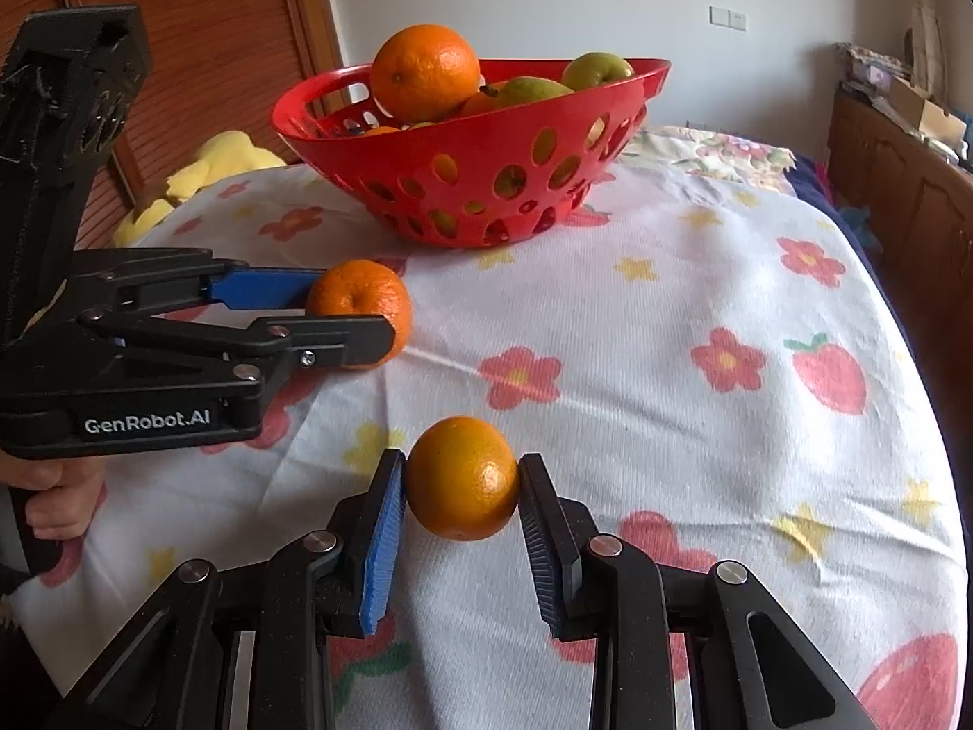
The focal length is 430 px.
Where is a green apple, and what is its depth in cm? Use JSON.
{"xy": [596, 68], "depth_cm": 19.4}
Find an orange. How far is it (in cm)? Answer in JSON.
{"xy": [462, 469], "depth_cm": 10.3}
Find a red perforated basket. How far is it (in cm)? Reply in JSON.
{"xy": [480, 180], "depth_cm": 17.4}
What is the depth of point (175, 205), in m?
0.582
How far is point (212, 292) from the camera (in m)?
0.157
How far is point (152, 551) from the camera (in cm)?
12.6
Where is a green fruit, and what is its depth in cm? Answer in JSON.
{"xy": [524, 89], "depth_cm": 18.8}
